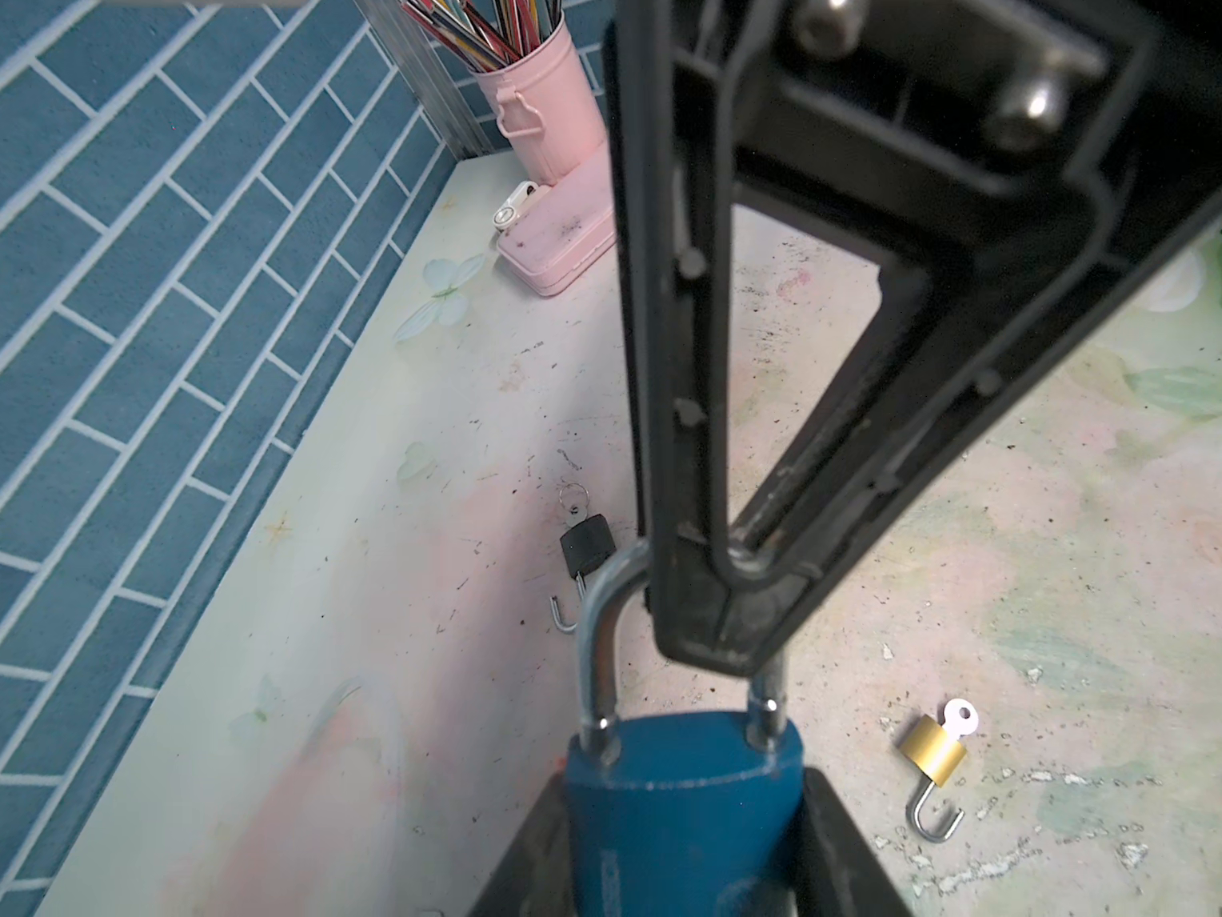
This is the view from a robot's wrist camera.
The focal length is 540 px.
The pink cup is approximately 0.09 metres in width.
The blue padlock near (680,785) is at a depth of 0.08 metres.
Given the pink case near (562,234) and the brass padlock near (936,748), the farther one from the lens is the pink case.
